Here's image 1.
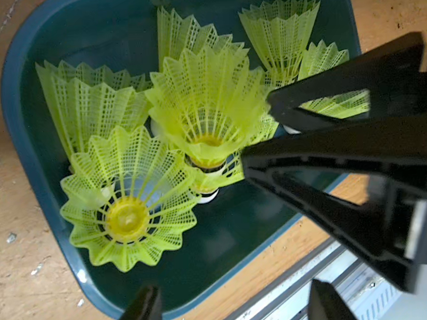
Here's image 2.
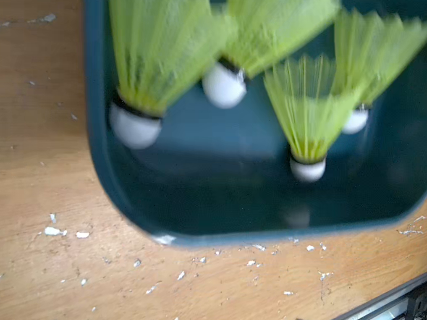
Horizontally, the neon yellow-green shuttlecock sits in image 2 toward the right.
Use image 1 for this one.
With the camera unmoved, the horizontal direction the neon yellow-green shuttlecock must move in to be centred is right.
